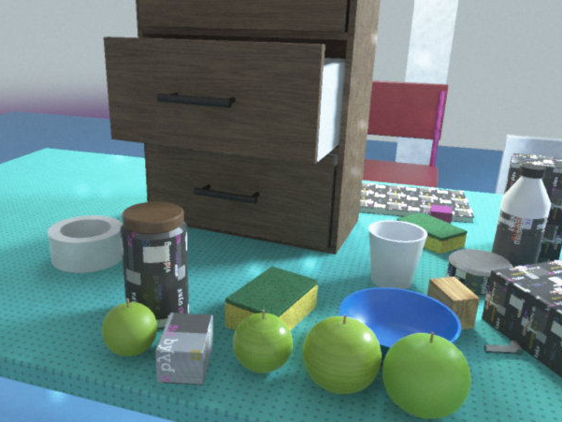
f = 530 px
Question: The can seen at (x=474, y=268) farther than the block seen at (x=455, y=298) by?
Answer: About 3.9 inches.

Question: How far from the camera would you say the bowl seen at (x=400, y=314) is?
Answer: About 26.3 inches.

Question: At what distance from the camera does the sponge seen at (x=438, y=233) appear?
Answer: About 34.5 inches.

